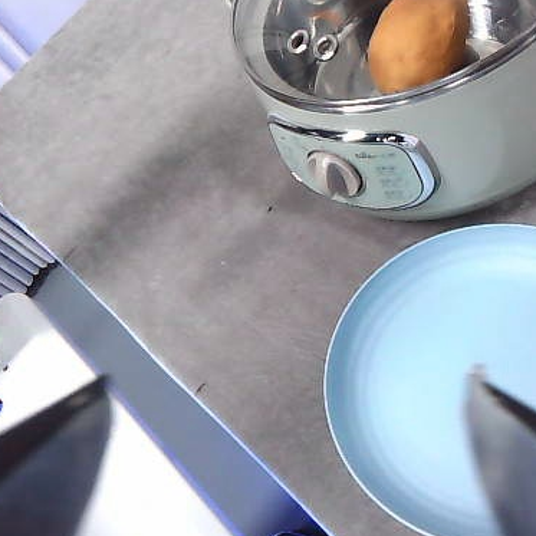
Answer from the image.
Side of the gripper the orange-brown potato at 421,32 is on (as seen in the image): right
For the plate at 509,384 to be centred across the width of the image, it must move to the left.
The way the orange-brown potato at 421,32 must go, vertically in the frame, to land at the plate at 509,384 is down.
